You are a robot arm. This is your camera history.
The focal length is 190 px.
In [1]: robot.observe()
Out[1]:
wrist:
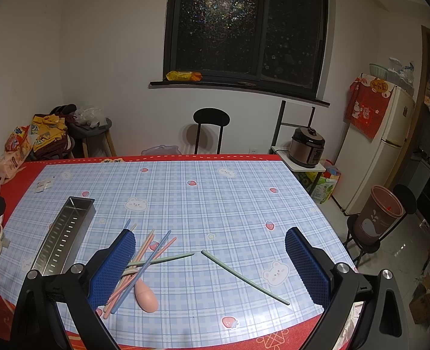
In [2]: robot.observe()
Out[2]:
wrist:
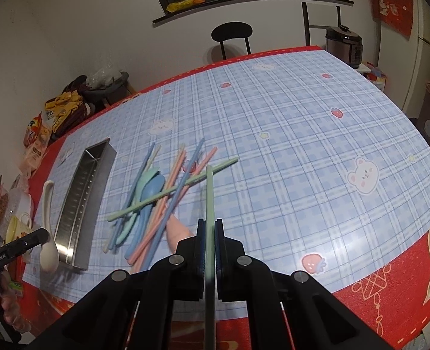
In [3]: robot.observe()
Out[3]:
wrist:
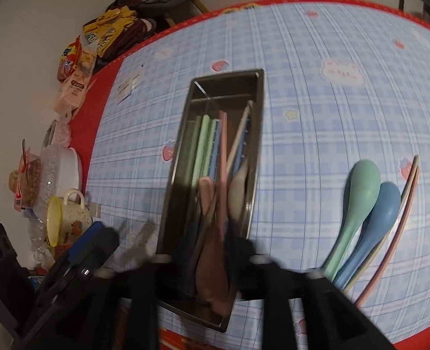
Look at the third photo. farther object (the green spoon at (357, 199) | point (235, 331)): Point (235, 331)
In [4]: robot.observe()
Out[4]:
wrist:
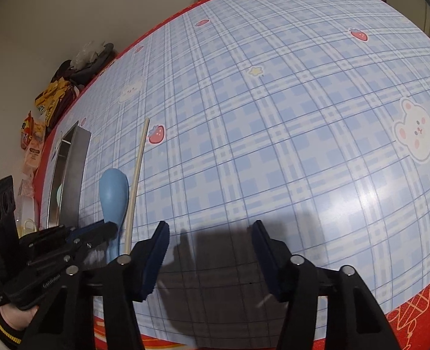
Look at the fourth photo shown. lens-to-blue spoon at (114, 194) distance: 19cm
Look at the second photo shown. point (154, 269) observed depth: 7cm
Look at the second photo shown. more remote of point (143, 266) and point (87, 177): Point (87, 177)
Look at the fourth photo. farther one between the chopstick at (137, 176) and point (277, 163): The chopstick at (137, 176)
